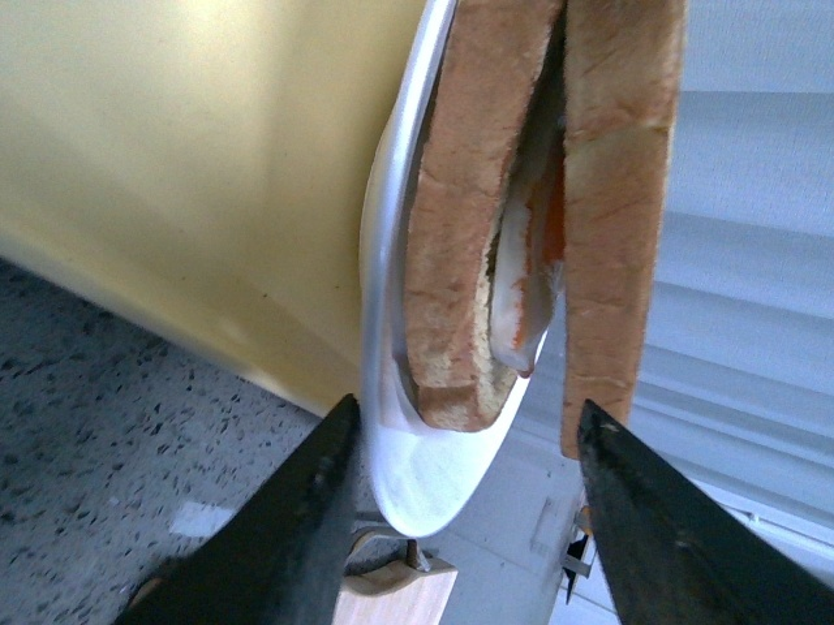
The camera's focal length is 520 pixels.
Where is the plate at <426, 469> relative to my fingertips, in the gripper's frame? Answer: left: 7 mm, down: 51 mm, forward: 35 mm
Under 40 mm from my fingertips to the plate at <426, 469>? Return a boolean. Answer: false
